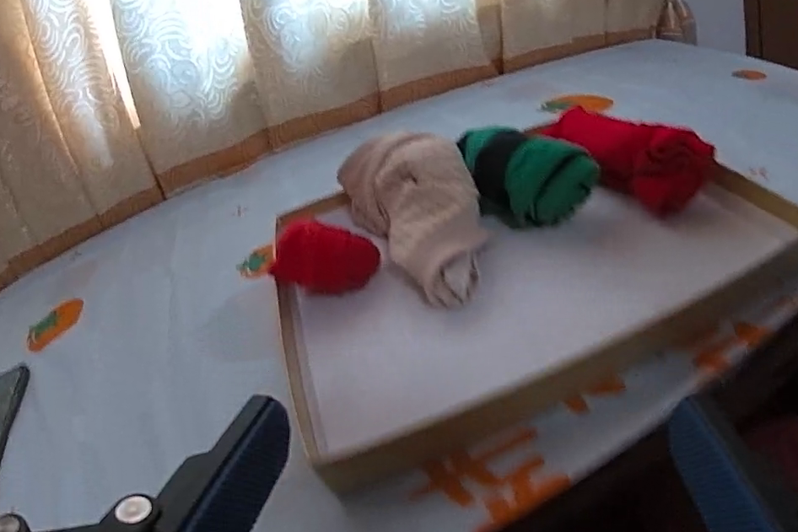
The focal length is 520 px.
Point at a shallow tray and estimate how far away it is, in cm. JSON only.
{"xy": [795, 240], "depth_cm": 23.4}
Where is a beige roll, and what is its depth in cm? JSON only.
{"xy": [420, 206], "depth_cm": 29.7}
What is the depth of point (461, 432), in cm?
19.8
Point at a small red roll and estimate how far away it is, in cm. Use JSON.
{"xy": [327, 257], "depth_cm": 29.6}
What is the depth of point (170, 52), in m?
0.466
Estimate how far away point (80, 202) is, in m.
0.488
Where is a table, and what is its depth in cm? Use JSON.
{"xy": [154, 358], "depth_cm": 29.1}
